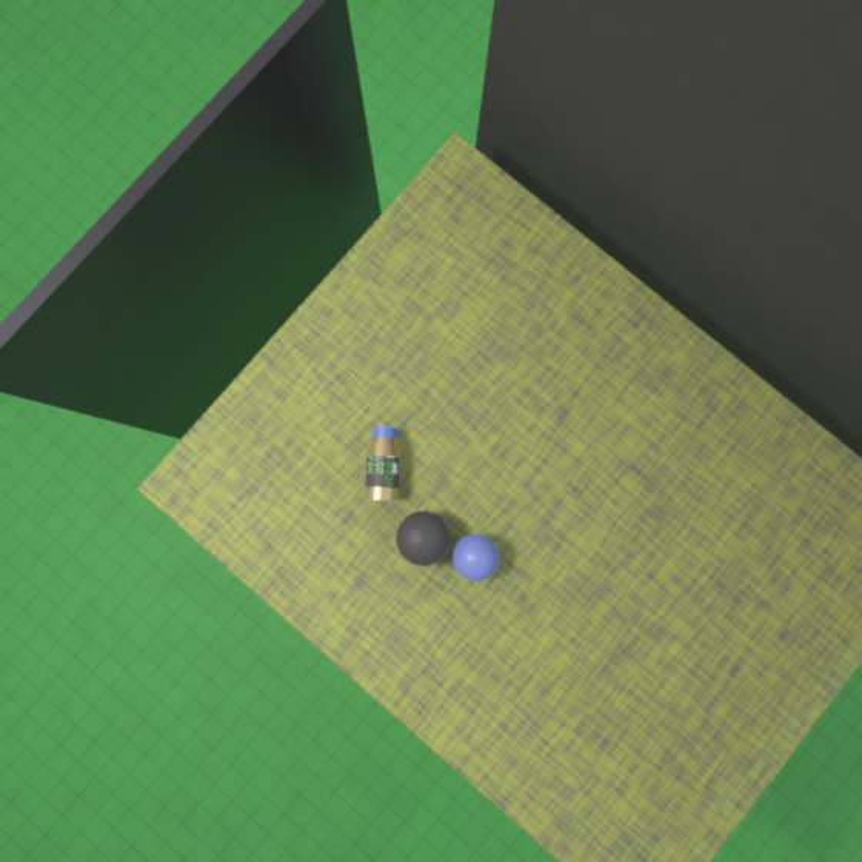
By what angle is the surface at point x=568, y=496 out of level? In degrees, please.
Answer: 0°
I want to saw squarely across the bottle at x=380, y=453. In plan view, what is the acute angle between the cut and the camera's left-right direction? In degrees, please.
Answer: 0°
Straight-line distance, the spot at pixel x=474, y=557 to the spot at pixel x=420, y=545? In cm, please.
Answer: 7 centimeters
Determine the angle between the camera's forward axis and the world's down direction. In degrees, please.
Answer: 6°
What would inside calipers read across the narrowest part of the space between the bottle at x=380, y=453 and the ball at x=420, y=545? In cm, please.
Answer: 2 centimeters
